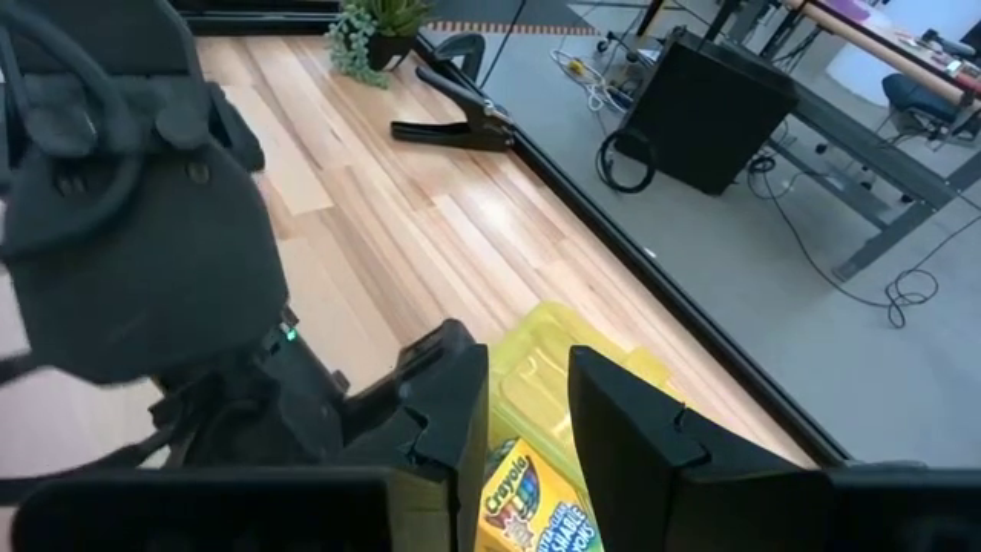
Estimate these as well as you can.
distance gripper fingertips→the yellow-green crayon box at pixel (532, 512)? Answer: ~23.1 cm
